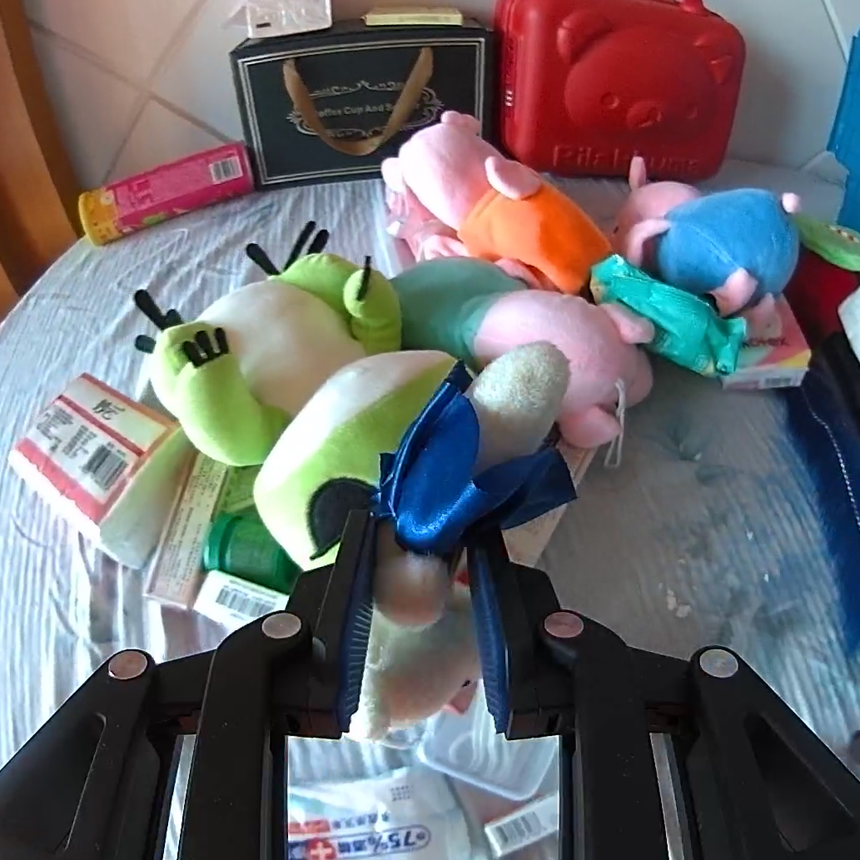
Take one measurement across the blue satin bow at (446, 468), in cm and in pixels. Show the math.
Actual size ≈ 3.0 cm
Endpoints: (406, 431), (511, 527)
Size in pixels = √((511 - 406)² + (527 - 431)²) = 142 px
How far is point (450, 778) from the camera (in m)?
0.198
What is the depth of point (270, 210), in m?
0.533
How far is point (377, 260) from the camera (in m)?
0.462
